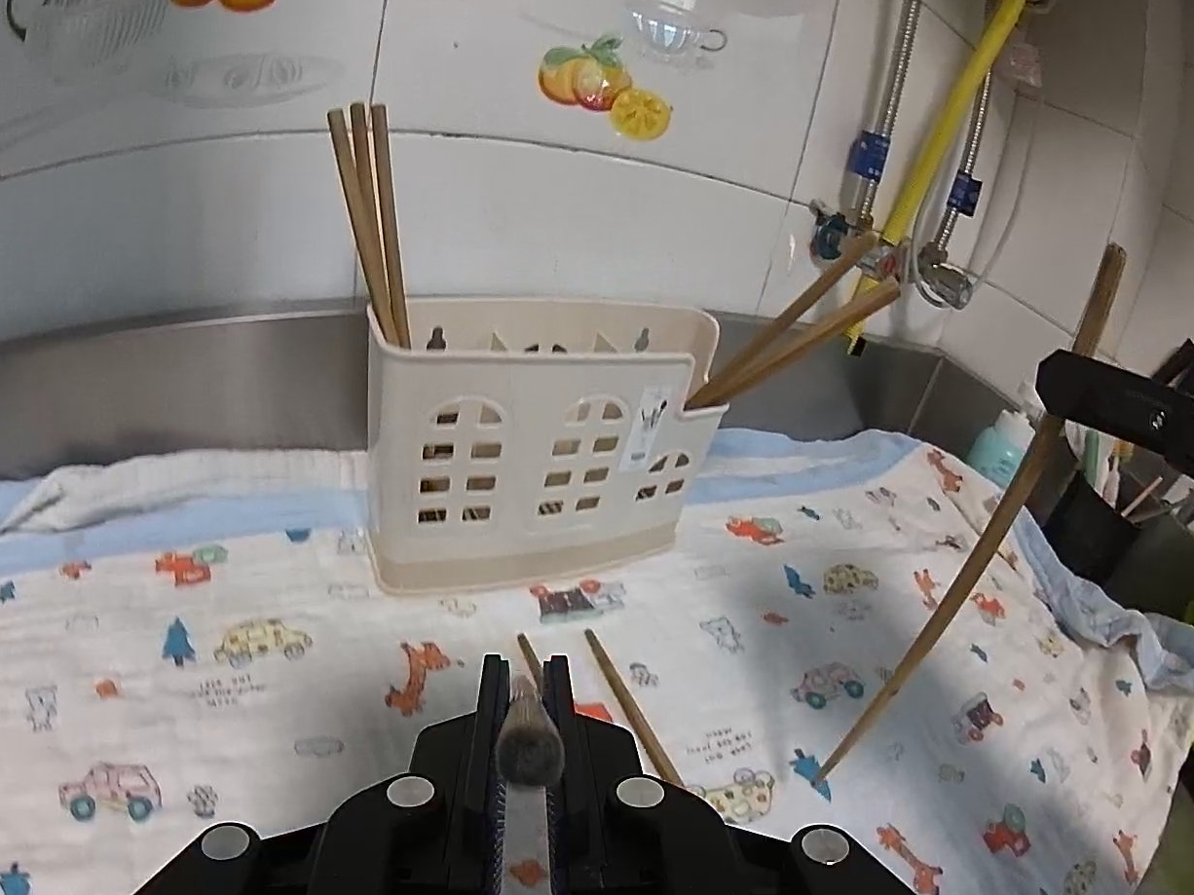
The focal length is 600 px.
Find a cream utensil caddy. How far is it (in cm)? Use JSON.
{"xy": [531, 466], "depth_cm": 28.8}
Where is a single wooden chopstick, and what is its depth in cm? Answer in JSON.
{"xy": [526, 729], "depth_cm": 9.1}
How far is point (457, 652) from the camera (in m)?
0.29
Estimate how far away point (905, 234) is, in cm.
44.1
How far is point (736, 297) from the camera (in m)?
0.45
